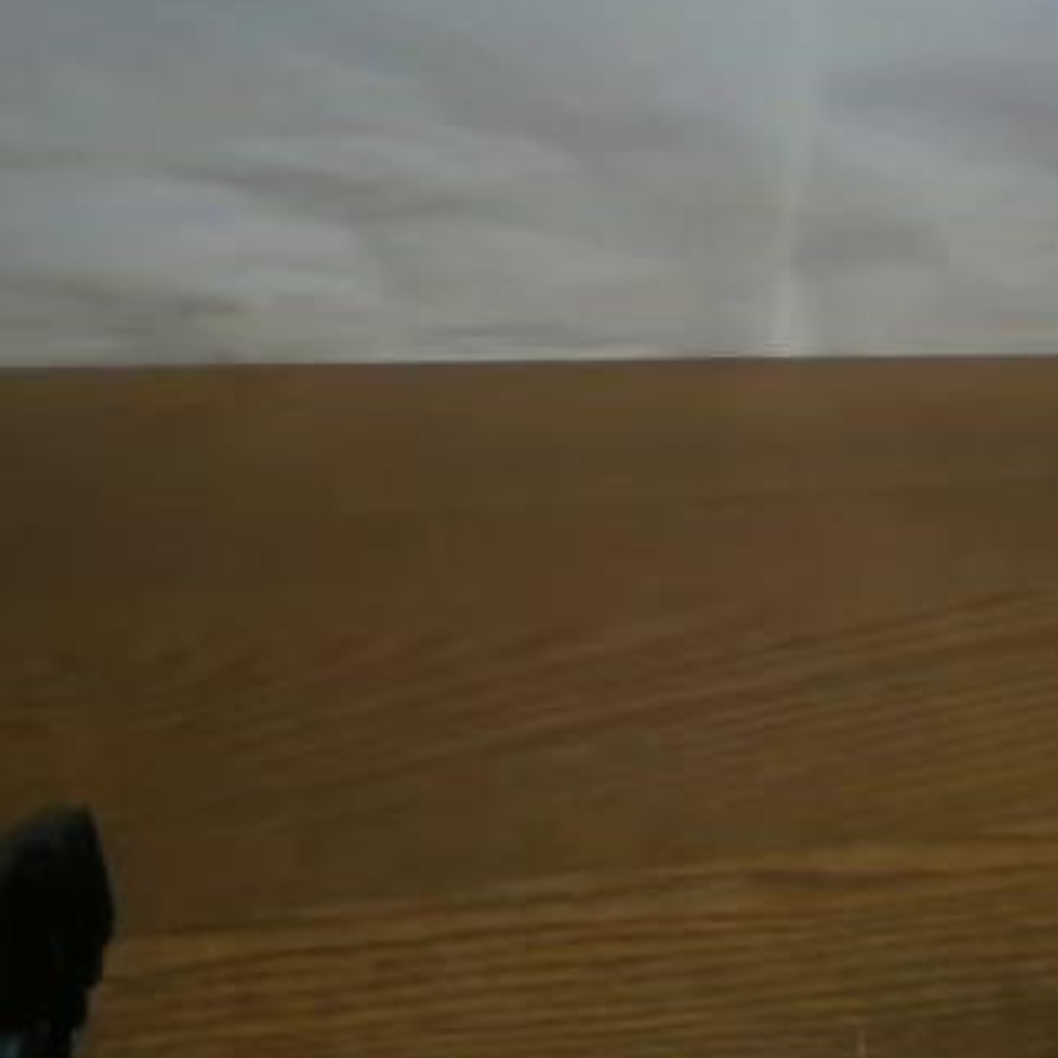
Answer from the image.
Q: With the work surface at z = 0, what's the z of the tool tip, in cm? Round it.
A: I'd estimate 18 centimetres.
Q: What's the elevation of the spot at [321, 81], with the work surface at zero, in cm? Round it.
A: Its height is 16 centimetres.
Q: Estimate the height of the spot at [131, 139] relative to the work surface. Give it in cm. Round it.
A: Its height is 13 centimetres.
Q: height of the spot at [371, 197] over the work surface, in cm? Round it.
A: It's 10 centimetres up.
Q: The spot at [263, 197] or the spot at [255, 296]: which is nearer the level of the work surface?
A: The spot at [255, 296] is lower.
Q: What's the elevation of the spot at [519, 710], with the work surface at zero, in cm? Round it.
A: It's 0 centimetres up.
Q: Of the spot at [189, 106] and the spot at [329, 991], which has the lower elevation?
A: The spot at [329, 991] is lower.
